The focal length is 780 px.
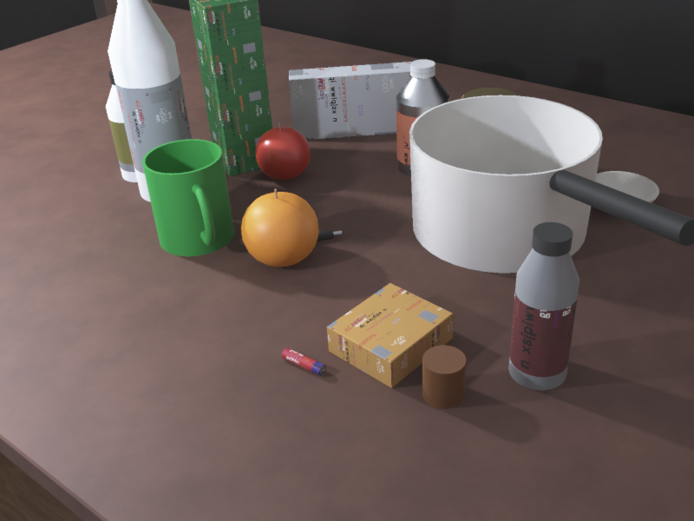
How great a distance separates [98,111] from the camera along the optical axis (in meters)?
1.233

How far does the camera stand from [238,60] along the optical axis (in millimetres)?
950

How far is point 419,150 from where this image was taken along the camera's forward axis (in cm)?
80.0

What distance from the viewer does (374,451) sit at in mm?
619

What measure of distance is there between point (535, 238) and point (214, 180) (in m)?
0.377

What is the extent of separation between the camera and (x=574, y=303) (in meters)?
0.626

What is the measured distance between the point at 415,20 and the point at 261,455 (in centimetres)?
93.6

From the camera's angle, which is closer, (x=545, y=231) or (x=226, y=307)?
(x=545, y=231)

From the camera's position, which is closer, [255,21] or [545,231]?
[545,231]

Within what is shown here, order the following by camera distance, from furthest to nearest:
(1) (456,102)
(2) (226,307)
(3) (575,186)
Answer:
(1) (456,102) > (2) (226,307) > (3) (575,186)

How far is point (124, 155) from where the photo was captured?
1.006 meters

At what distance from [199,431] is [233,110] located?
468 millimetres

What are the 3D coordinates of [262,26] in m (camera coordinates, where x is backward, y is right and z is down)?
(-1.557, -0.169, -0.466)

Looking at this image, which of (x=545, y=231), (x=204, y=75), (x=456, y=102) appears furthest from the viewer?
(x=204, y=75)

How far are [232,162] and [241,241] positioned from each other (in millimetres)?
166

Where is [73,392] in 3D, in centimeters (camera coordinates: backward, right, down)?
(-69.5, -24.3, 11.7)

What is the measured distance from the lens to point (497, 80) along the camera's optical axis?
4.117 feet

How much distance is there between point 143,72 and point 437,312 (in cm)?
43.8

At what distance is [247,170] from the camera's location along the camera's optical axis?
103.0 centimetres

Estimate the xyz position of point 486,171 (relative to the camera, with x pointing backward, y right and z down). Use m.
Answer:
(-0.959, 0.171, -0.109)

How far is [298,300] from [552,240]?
288mm

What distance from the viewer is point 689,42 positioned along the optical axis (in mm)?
1076
